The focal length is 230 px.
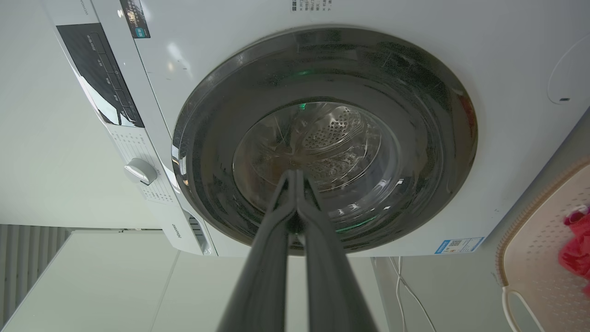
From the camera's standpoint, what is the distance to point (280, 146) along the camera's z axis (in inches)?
17.18

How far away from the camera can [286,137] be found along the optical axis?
42.2cm

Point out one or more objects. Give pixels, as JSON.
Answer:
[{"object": "basket", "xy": [539, 272]}]

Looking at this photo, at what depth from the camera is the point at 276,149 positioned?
1.439 feet
